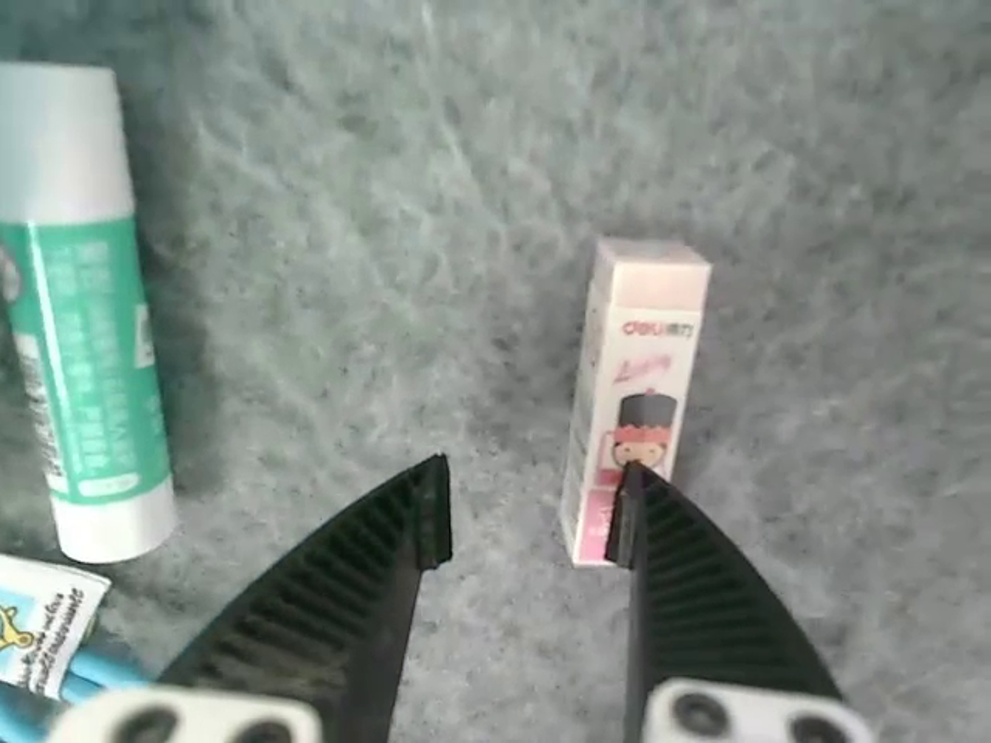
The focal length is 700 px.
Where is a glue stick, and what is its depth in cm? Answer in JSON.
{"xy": [85, 308], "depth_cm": 11.0}
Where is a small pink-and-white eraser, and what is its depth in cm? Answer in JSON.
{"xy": [638, 387], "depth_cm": 11.8}
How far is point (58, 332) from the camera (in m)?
0.110
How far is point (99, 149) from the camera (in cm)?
10.4
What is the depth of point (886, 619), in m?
0.153
